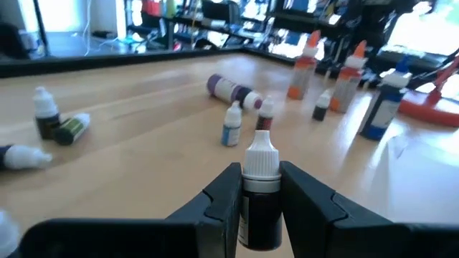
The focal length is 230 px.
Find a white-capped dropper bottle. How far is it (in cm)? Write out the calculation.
Location: (46, 115)
Edges: (43, 87), (50, 139)
Size in pixels = √((50 - 43)² + (139 - 87)²) = 52 px
True size ≈ 4.7 cm
Depth = focal length · true size / size in pixels = 230 · 4.7 / 52 = 20.8 cm
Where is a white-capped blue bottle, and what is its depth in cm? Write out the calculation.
Location: (384, 103)
Edges: (369, 138), (406, 56)
Size in pixels = √((406 - 369)² + (138 - 56)²) = 90 px
True size ≈ 11.5 cm
Depth = focal length · true size / size in pixels = 230 · 11.5 / 90 = 29.4 cm
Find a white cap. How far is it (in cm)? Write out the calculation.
Location: (262, 153)
Edges: (261, 130), (261, 180)
Size in pixels = 180 - 130 = 50 px
True size ≈ 2.1 cm
Depth = focal length · true size / size in pixels = 230 · 2.1 / 50 = 9.7 cm
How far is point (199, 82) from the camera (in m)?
0.443
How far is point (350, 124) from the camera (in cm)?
37.9
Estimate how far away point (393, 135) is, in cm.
36.7
